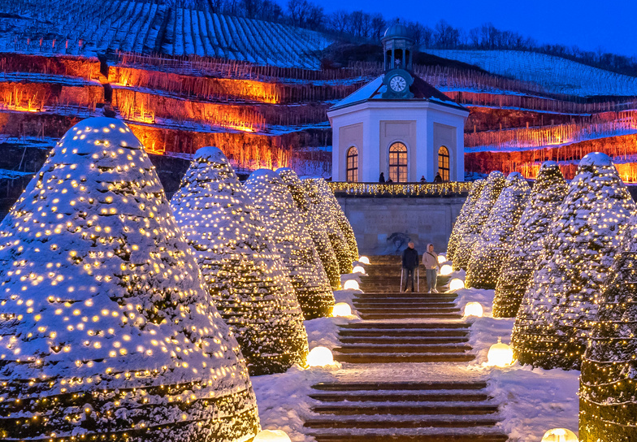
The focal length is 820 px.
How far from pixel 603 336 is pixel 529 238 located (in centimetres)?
805

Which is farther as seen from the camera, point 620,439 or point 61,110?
point 61,110

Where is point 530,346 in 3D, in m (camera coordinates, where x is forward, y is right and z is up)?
(12.40, 3.23, -1.91)

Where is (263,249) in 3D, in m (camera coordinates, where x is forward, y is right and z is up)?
(12.99, -0.83, -0.43)

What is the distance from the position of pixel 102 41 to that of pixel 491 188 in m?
46.5

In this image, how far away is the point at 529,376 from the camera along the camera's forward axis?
11746 millimetres

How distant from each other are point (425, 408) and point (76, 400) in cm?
531

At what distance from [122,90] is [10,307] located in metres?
47.0

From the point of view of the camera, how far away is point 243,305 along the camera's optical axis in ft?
40.7

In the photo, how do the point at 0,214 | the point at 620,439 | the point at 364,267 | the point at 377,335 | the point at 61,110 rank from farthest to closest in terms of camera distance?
the point at 61,110 > the point at 0,214 > the point at 364,267 > the point at 377,335 > the point at 620,439

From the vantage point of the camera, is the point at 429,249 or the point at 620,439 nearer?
the point at 620,439

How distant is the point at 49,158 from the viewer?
8583mm

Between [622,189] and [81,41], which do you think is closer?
[622,189]

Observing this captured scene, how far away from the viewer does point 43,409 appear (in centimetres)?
721

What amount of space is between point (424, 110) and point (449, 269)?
56.3ft

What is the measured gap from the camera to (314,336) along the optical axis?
15.4m

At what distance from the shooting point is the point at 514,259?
15834 mm

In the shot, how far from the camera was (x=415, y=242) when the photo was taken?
35.9 metres

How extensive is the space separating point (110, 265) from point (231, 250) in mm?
4995

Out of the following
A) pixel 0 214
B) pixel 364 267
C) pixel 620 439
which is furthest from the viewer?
pixel 0 214

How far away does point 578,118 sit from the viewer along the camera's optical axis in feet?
201

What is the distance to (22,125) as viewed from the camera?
4950 cm

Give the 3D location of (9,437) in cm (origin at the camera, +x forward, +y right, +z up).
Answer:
(724, -253, -177)
